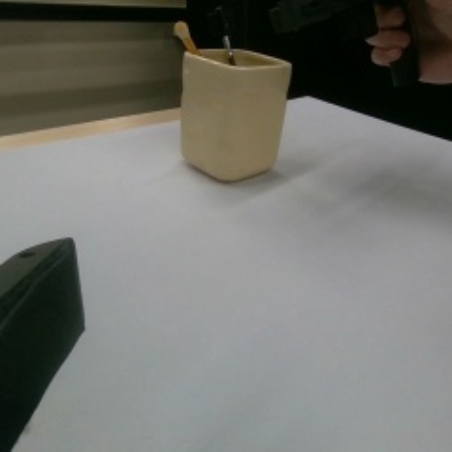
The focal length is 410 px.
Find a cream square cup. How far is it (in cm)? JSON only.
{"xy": [232, 95], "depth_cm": 35.1}
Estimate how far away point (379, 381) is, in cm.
21.7
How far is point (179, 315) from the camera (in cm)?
24.4
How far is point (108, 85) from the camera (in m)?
1.619
